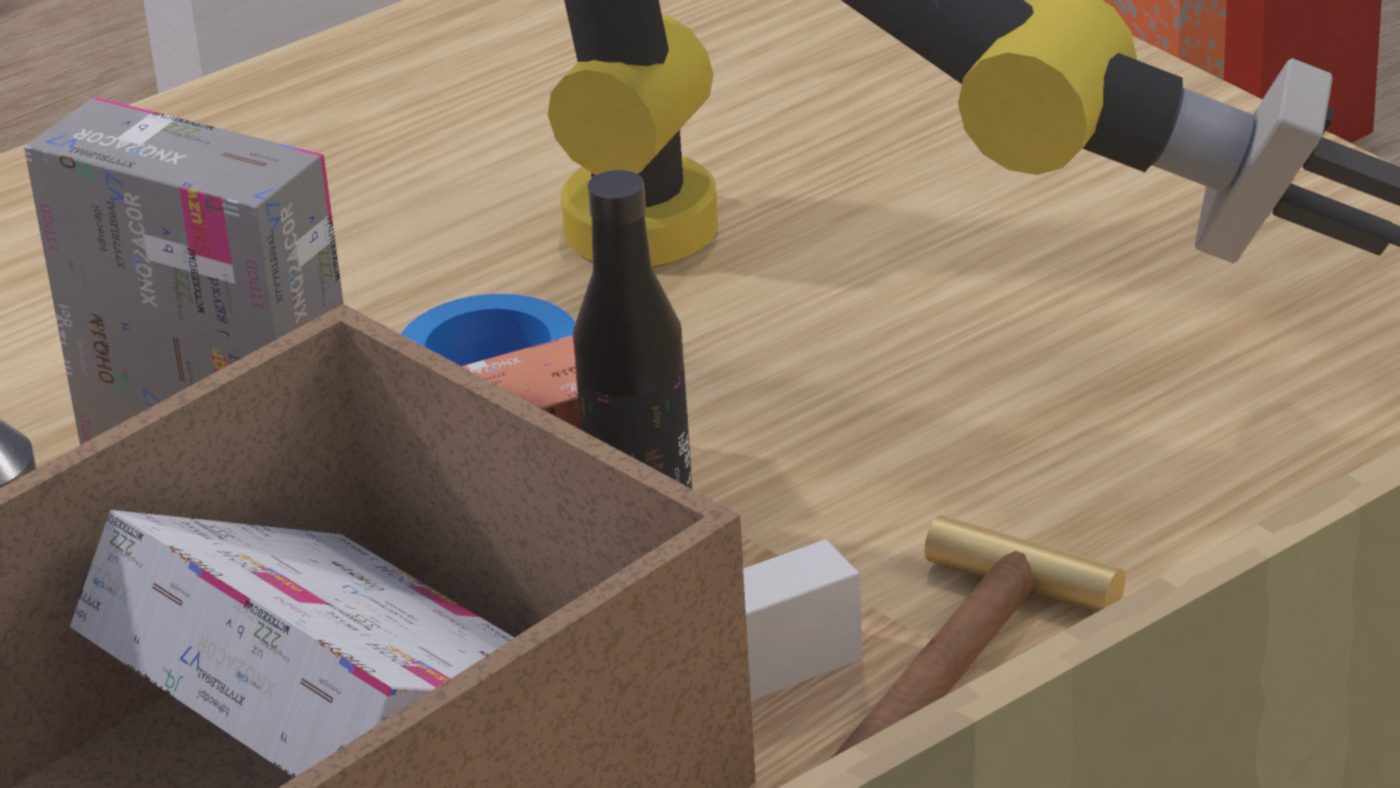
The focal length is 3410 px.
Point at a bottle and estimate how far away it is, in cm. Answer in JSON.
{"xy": [630, 338], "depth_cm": 183.7}
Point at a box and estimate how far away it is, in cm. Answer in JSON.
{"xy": [173, 251], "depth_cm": 189.1}
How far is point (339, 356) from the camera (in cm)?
183.9
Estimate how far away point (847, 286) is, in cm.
215.4
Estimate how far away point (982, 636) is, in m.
1.82
